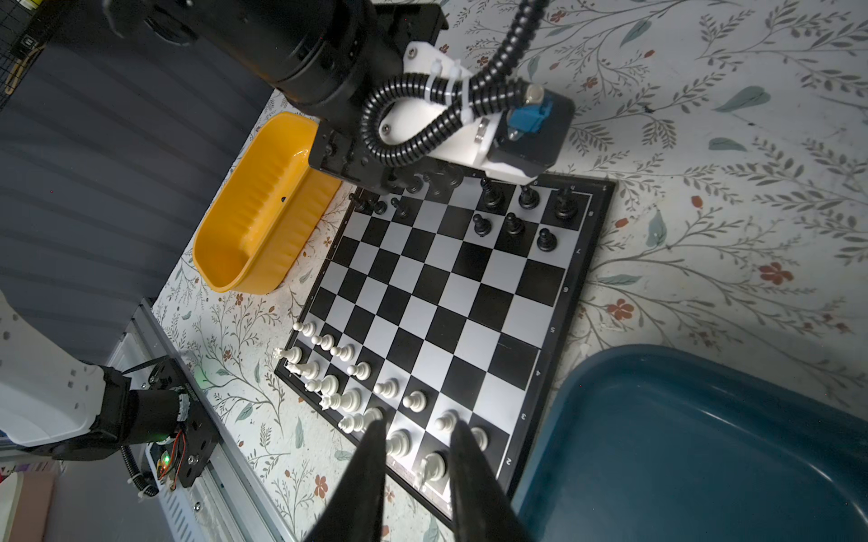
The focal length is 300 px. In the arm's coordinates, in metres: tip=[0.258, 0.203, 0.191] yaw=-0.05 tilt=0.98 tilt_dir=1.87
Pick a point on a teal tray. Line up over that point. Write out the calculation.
Teal tray: at (681, 445)
Going straight down, the gripper lands at: (515, 421)
Offset right in the picture ≈ 0.099 m
Offset up in the picture ≈ -0.013 m
Picture right, in the arm's axes = (cos(yaw), sin(yaw)) = (cos(-0.05), sin(-0.05)) = (0.999, -0.050)
Picture up, in the arm's axes = (-sin(yaw), cos(yaw)) = (0.050, 0.999)
Move = offset right × picture right + offset up × picture up = 0.099 × (0.999, -0.050) + (-0.013) × (0.050, 0.999) = (0.098, -0.018) m
Target = tip + move = (0.258, 0.203) + (0.098, -0.018) = (0.356, 0.185) m
Length of the move = √(0.098² + (-0.018)²) = 0.100 m
Lined up already (within 0.02 m)? 0.100 ≥ 0.02, so no
